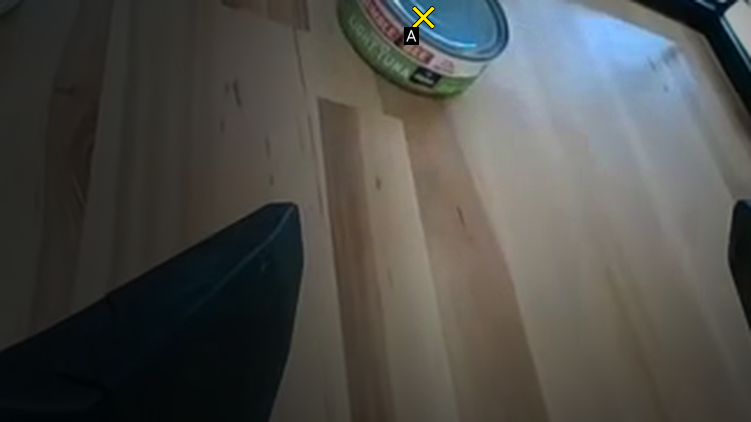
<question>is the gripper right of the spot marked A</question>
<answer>yes</answer>
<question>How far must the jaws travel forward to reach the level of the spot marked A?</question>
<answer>10.2 inches</answer>
